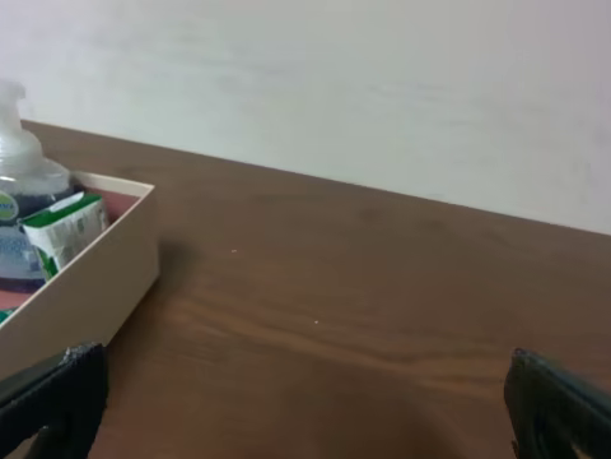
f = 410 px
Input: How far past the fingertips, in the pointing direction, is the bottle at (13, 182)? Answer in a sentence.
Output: The bottle at (13, 182) lies ahead of the gripper tips, along the gripper axis, by 19.7 cm.
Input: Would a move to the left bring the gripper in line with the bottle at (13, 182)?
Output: Yes.
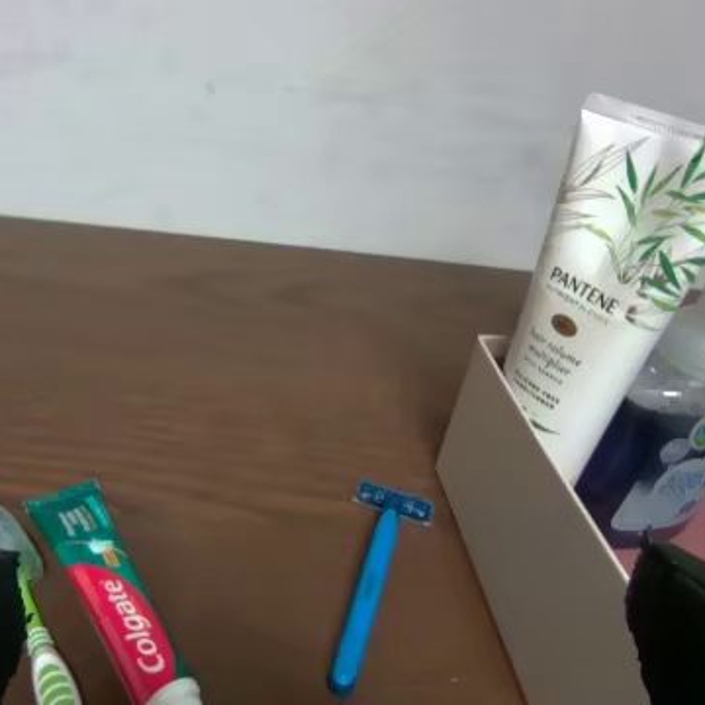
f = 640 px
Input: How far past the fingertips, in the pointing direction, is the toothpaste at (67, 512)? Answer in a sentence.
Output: The toothpaste at (67, 512) lies ahead of the gripper tips, along the gripper axis, by 15.8 cm.
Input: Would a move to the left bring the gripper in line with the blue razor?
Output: No.
